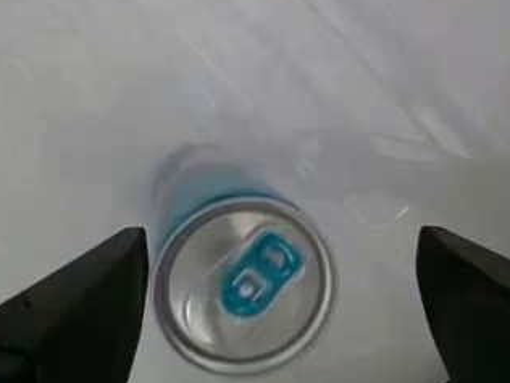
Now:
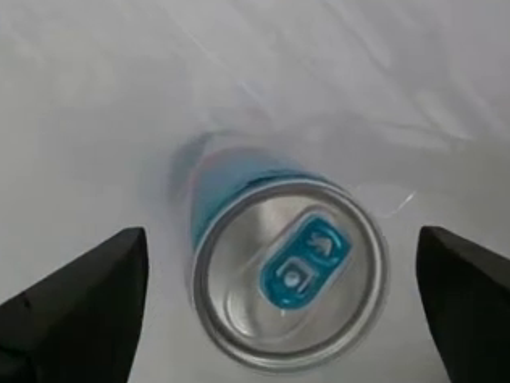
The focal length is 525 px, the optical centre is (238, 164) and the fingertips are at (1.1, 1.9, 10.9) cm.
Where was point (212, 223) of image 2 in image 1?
[171, 237]
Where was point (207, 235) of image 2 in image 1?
[166, 248]
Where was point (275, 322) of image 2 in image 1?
[231, 330]
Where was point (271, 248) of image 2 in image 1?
[228, 260]
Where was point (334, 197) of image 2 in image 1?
[288, 215]
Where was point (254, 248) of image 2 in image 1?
[211, 260]
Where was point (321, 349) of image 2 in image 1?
[272, 357]
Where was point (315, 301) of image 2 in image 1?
[267, 310]
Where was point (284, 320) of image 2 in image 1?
[239, 328]
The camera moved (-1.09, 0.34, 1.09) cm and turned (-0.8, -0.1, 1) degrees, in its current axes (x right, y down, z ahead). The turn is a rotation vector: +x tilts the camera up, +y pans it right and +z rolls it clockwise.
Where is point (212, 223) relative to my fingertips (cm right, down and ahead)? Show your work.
Match in image 1: (171, 237)
Lens distortion: small
Without the rotation = (171, 237) rotated by (0.8, 0.1, -1) degrees = (173, 231)
Disparity in x = 173 - 212 = -39 px
Pixels from centre = 173 - 238 = -65 px
Depth = (focal length * move right - pixels from centre * move ahead) / disparity = (525 * (-1.09) - (-65) * 1.09) / (-39) = (-572.25 - (-70.85)) / (-39) = -501.4 / (-39) = 12.9 cm
Right of the camera = (x - centre x) * depth / focal length = (212 - 238) * 12.9 / 525 = -0.6 cm
Down from the camera = (y - centre y) * depth / focal length = (223 - 164) * 12.9 / 525 = 1.4 cm
From the fingertips = (right, down, depth) - fingertips = (-0.6, 1.4, 12.9) - (1.1, 1.9, 10.9) = (-1.7, -0.5, 2.0) cm
Between the fingers? no
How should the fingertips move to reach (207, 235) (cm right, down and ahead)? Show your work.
Match in image 1: (166, 248)
Lens distortion: small
Without the rotation = (166, 248) rotated by (0.8, 0.1, -1) degrees = (168, 242)
Disparity in x = 168 - 207 = -39 px
Pixels from centre = 168 - 238 = -70 px
Depth = (focal length * move right - pixels from centre * move ahead) / disparity = (525 * (-1.09) - (-70) * 1.09) / (-39) = (-572.25 - (-76.3)) / (-39) = -495.95 / (-39) = 12.7 cm
Right of the camera = (x - centre x) * depth / focal length = (207 - 238) * 12.7 / 525 = -0.7 cm
Down from the camera = (y - centre y) * depth / focal length = (235 - 164) * 12.7 / 525 = 1.7 cm
From the fingertips = (right, down, depth) - fingertips = (-0.7, 1.7, 12.7) - (1.1, 1.9, 10.9) = (-1.8, -0.2, 1.8) cm
Between the fingers? no
